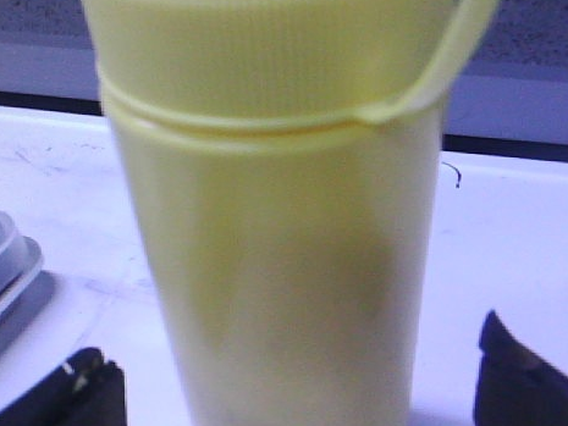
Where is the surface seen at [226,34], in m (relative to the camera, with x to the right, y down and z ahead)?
(-0.008, -0.024, 0.082)

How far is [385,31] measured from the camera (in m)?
0.082

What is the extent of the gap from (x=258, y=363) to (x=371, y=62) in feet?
0.220

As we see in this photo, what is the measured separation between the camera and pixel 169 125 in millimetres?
93

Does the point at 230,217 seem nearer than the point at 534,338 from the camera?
Yes

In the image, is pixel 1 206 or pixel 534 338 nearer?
pixel 534 338

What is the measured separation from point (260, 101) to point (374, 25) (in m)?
0.019

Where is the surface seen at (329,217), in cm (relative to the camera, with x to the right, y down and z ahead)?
(0.7, 0.1, 9.6)

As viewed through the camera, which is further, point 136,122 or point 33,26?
point 33,26

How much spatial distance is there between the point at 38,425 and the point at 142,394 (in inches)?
5.92

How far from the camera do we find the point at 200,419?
14.7 centimetres

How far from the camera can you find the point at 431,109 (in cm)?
9.7

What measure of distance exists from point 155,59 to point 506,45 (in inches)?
10.38

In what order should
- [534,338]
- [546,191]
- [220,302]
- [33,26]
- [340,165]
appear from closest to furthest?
[340,165] < [220,302] < [534,338] < [546,191] < [33,26]

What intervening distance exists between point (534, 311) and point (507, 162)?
0.383 feet

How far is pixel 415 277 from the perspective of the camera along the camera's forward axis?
0.124m

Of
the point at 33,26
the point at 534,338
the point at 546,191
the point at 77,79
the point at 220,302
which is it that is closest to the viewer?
the point at 220,302

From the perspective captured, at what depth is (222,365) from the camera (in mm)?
127

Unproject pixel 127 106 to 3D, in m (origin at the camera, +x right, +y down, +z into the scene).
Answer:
(-0.025, -0.017, 0.096)

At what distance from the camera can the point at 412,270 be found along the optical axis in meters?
0.120

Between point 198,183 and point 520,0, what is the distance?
252 millimetres

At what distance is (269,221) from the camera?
10.0 cm

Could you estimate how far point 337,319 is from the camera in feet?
0.370
